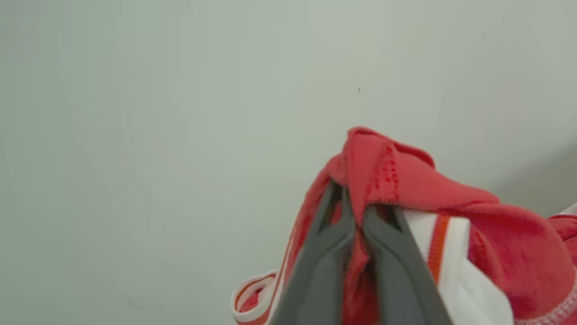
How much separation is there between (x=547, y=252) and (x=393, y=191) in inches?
2.41

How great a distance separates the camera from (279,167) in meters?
0.576

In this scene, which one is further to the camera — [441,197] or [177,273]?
[177,273]

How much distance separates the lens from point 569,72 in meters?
0.872

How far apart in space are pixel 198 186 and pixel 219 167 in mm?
39

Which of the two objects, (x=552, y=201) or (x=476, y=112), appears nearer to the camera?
(x=552, y=201)

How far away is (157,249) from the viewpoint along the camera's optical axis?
0.528m

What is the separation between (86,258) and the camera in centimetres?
49.1

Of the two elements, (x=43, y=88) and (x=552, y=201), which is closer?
(x=43, y=88)

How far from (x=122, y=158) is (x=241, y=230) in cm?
20.0

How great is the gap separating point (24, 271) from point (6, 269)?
17mm

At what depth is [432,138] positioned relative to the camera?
2.330 feet

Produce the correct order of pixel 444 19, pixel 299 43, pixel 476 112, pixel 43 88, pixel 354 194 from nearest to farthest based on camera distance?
pixel 354 194
pixel 43 88
pixel 299 43
pixel 444 19
pixel 476 112

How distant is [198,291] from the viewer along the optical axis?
0.574 metres

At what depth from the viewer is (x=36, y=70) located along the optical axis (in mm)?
418

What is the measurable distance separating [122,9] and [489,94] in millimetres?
727

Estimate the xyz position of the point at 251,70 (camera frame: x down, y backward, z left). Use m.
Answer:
(-0.132, -0.515, 0.052)

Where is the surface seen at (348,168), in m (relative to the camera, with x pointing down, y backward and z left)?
(0.002, -0.101, -0.017)

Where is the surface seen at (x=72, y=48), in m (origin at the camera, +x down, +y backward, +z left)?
(-0.127, -0.426, 0.240)

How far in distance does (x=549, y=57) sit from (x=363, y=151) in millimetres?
1003

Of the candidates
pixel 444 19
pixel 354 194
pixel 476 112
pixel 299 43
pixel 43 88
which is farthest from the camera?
pixel 476 112

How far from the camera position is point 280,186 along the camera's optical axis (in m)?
0.587

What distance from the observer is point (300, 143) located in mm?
581
